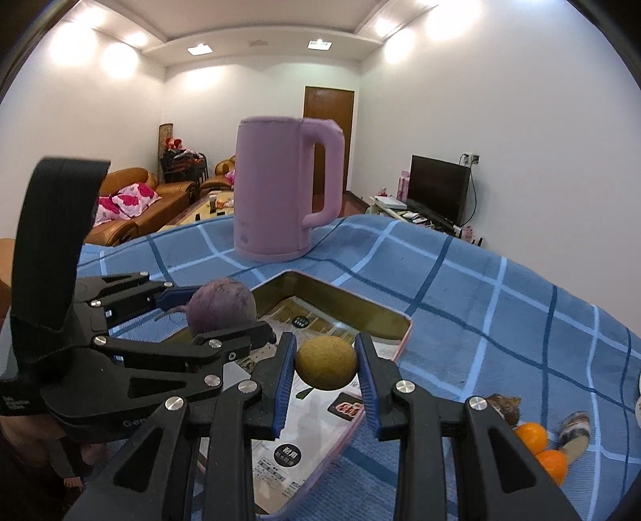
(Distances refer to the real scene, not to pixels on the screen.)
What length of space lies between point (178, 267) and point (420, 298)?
373mm

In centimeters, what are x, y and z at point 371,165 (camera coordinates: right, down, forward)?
(70.5, -162.5, 330.4)

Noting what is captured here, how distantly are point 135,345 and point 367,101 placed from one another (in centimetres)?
429.8

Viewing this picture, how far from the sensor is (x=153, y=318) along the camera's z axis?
239 millimetres

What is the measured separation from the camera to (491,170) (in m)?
1.291

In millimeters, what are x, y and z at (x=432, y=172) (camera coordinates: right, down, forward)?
(898, -858, 1776)

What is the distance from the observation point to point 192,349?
104mm

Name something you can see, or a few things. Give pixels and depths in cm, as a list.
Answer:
- small yellow-brown fruit [327, 363]: 10.0 cm
- purple fruit [222, 305]: 14.0 cm

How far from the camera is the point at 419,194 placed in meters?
2.001

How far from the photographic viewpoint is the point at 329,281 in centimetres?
34.4

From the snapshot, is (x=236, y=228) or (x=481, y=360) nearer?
(x=481, y=360)

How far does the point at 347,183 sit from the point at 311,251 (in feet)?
14.039

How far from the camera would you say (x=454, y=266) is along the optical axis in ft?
1.139

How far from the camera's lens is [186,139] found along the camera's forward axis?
336.6cm

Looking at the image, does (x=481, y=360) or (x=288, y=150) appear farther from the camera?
(x=288, y=150)

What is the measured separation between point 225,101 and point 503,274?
462.6cm

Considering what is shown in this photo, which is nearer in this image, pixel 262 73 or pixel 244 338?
pixel 244 338

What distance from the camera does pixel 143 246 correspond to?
35.2 centimetres
